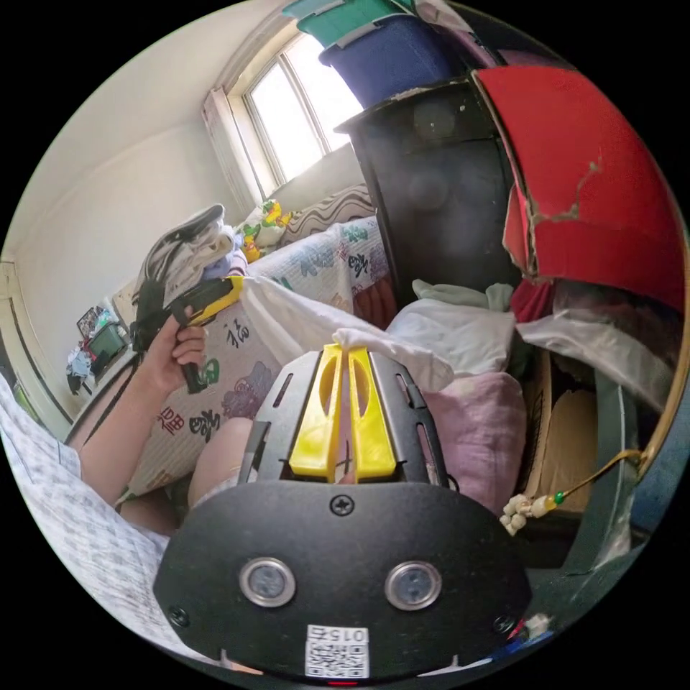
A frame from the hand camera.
Between the point at (527, 353) and the point at (359, 208), the nearer to the camera turns out to be the point at (527, 353).
The camera sees the point at (310, 271) at a depth of 665 millimetres.
In the real scene, the point at (490, 442) and the point at (372, 458) are separated by 253 millimetres, point to point.
Relative to the camera, the point at (338, 208) sits at a depth of 1093 millimetres.
Checking the point at (372, 458) against the point at (255, 338), the farther from the camera turns out to be the point at (255, 338).
The distance from the point at (359, 208) to the point at (338, 208) is 173 millimetres.
The depth of the point at (490, 442) is 213 millimetres.
